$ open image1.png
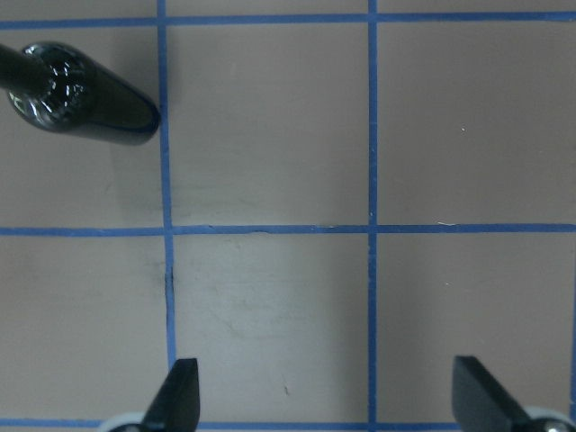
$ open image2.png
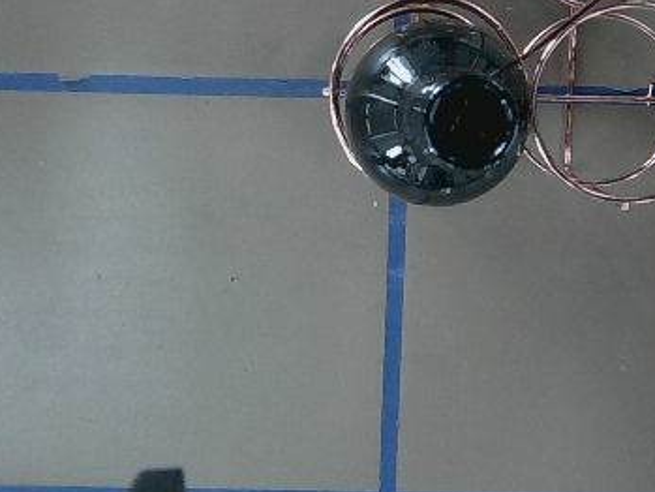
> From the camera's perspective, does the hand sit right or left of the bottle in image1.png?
right
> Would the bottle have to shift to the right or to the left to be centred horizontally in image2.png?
left
